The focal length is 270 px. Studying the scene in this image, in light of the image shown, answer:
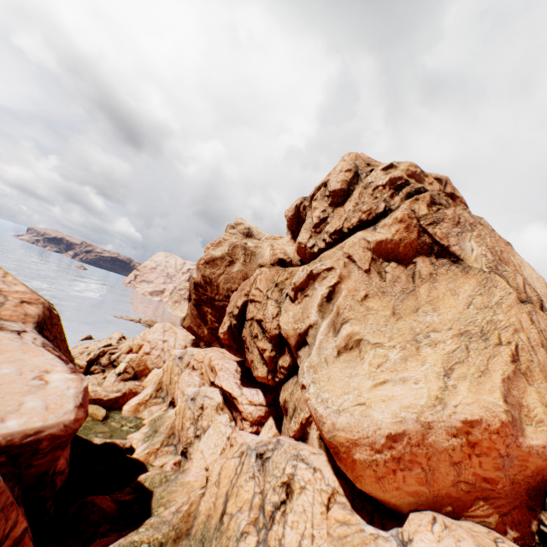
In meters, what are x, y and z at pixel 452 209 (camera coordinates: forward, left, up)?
(21.03, -13.77, 4.90)

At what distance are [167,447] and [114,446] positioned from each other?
4705 mm

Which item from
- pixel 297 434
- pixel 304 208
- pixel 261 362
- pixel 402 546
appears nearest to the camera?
pixel 402 546

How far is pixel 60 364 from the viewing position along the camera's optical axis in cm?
1434

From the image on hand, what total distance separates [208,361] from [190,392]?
11.9 feet

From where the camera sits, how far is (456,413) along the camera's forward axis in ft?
36.2

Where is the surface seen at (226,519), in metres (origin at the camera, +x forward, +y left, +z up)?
(12.77, 2.22, -11.48)

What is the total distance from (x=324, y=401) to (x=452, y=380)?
5.85 m

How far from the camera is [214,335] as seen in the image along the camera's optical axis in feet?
119

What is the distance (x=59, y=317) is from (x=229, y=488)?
15879mm

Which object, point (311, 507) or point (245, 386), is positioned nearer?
point (311, 507)

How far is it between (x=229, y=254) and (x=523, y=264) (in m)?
27.4

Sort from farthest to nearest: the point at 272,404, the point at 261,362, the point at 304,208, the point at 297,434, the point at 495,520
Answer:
the point at 304,208 → the point at 272,404 → the point at 261,362 → the point at 297,434 → the point at 495,520

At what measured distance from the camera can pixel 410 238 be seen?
61.8 ft

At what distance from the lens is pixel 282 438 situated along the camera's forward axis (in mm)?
15852

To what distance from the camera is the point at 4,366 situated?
12523 mm

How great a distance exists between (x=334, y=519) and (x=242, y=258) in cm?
2446

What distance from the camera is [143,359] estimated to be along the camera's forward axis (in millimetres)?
40344

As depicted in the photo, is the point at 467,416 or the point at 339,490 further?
the point at 339,490

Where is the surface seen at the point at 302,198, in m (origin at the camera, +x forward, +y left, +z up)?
(30.53, -3.20, 8.35)

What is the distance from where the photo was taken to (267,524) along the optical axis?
11.9 meters

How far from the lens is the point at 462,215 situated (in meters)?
20.9

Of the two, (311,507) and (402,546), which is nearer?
(402,546)
